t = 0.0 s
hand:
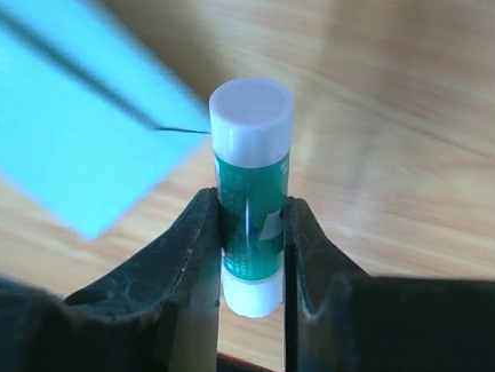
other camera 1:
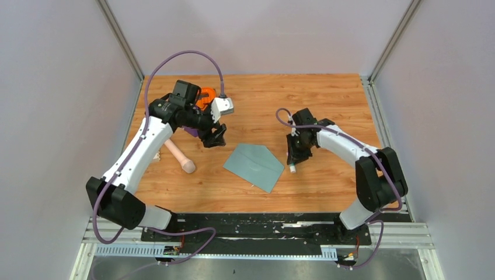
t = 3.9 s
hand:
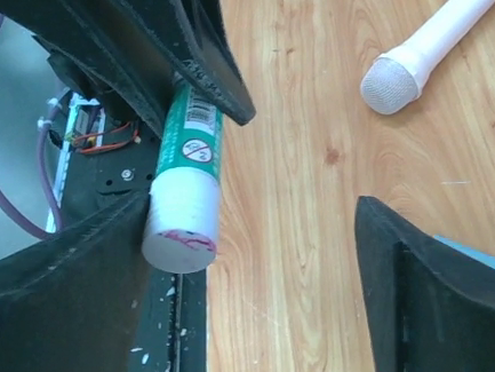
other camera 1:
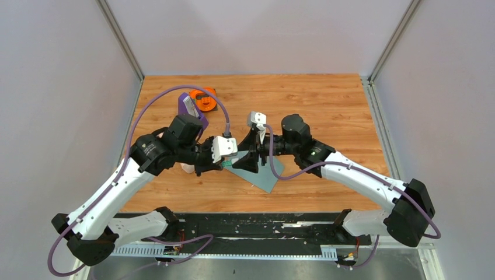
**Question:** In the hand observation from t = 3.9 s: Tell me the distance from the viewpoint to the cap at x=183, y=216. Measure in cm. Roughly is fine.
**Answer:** 13 centimeters

